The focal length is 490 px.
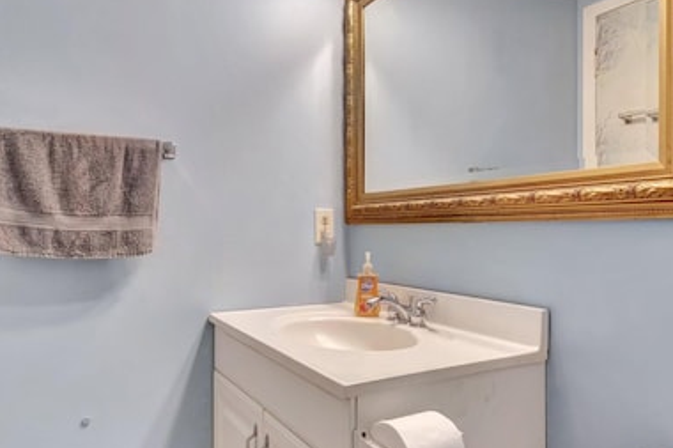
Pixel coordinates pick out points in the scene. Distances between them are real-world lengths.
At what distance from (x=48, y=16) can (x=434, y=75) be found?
111 cm

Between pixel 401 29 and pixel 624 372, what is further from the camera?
pixel 401 29

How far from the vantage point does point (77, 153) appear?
1317mm

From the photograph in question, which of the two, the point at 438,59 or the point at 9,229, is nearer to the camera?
the point at 9,229

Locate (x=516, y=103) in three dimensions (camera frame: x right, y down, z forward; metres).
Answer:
(0.45, -0.30, 1.24)

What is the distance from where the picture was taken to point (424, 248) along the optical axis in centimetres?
149

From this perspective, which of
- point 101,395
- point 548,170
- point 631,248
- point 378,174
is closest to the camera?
point 631,248

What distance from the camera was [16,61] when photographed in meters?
1.33

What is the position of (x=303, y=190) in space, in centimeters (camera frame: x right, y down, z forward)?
(-12, -12, 173)

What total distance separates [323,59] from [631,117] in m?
1.09

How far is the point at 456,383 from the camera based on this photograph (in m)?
0.99

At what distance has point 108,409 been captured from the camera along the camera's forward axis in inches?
55.7

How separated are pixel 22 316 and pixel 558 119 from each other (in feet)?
4.80

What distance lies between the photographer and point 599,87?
105cm

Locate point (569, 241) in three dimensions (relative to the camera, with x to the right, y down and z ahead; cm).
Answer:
(51, 4, 108)

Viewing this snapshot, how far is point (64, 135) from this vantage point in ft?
4.28

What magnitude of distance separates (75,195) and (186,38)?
0.60 metres

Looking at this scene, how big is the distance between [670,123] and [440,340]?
0.68 meters

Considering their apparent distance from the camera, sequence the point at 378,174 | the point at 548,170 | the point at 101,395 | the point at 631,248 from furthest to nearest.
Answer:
the point at 378,174 → the point at 101,395 → the point at 548,170 → the point at 631,248

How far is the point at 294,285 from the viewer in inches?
67.1

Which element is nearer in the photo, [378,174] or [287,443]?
[287,443]

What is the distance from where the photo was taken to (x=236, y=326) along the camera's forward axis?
137 centimetres

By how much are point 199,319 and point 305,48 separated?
996mm
